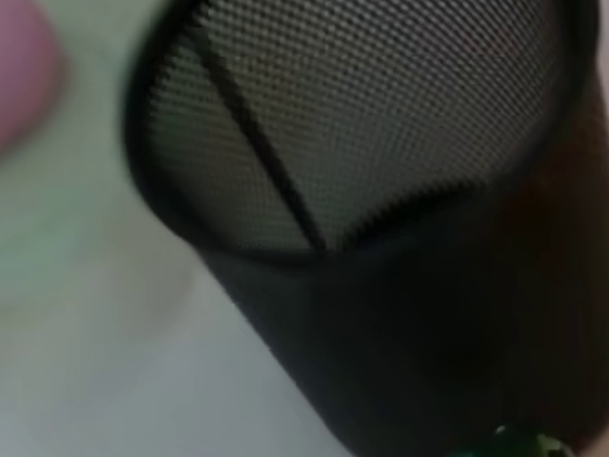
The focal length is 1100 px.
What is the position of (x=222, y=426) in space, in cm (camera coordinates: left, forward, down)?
(2.0, 27.3, 4.9)

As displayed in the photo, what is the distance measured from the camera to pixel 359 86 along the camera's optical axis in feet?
0.778

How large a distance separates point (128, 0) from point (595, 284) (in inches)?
8.27

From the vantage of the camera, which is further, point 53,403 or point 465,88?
point 53,403

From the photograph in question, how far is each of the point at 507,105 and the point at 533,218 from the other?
0.060 metres

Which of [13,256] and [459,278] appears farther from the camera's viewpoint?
[13,256]

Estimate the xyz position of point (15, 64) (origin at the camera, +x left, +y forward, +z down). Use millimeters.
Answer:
(86, 328, -49)

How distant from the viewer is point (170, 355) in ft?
0.948

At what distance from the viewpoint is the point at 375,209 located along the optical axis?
0.273 metres

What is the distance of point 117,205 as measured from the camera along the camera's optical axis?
12.65 inches

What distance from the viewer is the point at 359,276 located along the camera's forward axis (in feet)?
0.551

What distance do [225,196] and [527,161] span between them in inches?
3.12

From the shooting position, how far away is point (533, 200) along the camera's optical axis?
169mm

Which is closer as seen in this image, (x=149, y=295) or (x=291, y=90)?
(x=291, y=90)

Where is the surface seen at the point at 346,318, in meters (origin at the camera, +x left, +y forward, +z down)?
(-0.007, 0.181, 0.015)

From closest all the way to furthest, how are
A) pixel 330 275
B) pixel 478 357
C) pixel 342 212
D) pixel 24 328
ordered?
pixel 330 275
pixel 478 357
pixel 342 212
pixel 24 328

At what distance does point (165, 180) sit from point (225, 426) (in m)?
0.098

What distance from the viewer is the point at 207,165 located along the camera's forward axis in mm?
220

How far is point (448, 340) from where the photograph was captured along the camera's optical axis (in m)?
0.189

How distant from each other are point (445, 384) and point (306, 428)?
0.233ft

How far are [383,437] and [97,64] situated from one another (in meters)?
0.176

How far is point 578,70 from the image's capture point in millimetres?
170

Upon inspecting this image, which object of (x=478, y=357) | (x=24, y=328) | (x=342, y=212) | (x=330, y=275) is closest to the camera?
(x=330, y=275)
